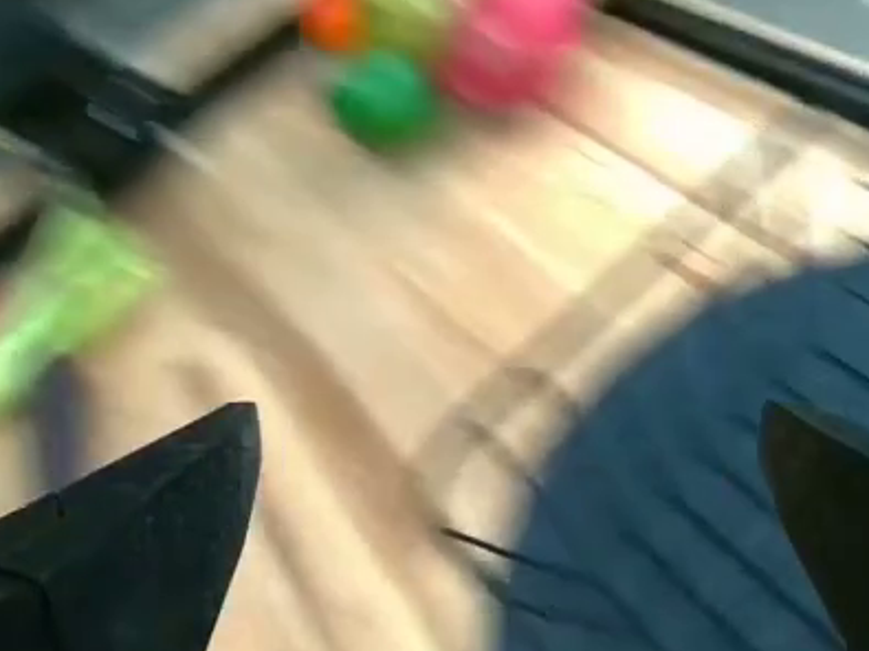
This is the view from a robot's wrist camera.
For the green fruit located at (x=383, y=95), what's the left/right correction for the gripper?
Left: 5.9 centimeters

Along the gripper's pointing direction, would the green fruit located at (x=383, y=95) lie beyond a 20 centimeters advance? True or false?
True

